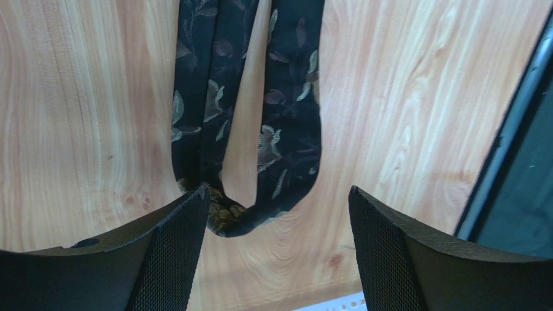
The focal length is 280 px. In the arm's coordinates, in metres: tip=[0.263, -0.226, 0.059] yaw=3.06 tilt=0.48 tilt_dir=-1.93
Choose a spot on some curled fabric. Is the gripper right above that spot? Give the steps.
Curled fabric: at (216, 20)
Going straight down, the gripper lands at: (274, 176)
Offset right in the image ≈ -0.030 m
Offset up in the image ≈ 0.084 m
Image right, in the arm's axes = (cos(yaw), sin(yaw)) = (cos(3.06), sin(3.06)) = (-0.997, 0.082)
Image up, in the arm's axes = (-sin(yaw), cos(yaw)) = (-0.082, -0.997)
Move = offset right · image right + offset up · image up = -0.030 · (-0.997, 0.082) + 0.084 · (-0.082, -0.997) = (0.023, -0.086) m
New position = tip + move = (0.263, -0.226) + (0.023, -0.086) = (0.286, -0.312) m
Length of the move = √(0.023² + (-0.086)²) = 0.089 m
Lined up (within 0.02 m)? 0.089 ≥ 0.02, so no
